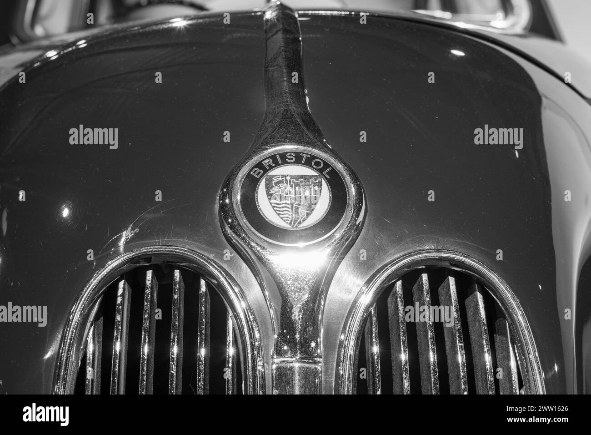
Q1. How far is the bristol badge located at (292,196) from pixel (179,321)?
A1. I get 0.099m.

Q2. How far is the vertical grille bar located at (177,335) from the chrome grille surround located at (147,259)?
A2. I get 0.048m.

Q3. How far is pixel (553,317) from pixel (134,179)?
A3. I get 0.262m.

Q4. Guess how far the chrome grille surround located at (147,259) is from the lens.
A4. Depth: 0.509m.

